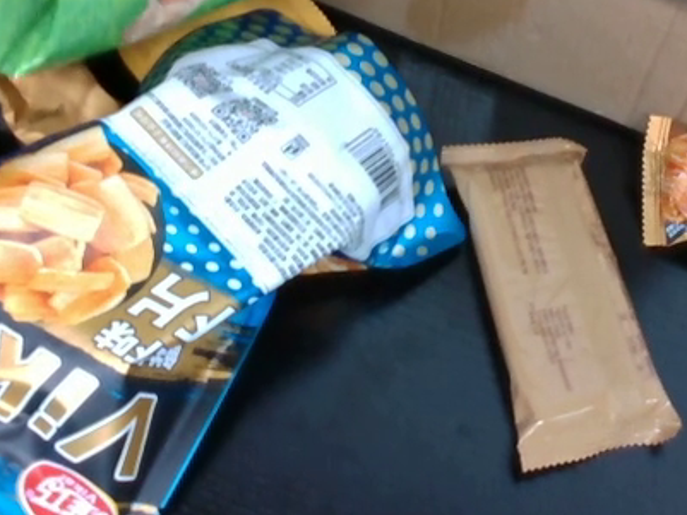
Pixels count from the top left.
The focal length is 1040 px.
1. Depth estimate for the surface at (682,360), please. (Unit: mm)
416 mm
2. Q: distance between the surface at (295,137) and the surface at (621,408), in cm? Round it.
16 cm
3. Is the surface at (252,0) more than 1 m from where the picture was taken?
Nope
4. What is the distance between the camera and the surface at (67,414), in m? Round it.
0.36 m
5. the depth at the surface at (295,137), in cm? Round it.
39 cm
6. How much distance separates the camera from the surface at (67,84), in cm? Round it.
43 cm
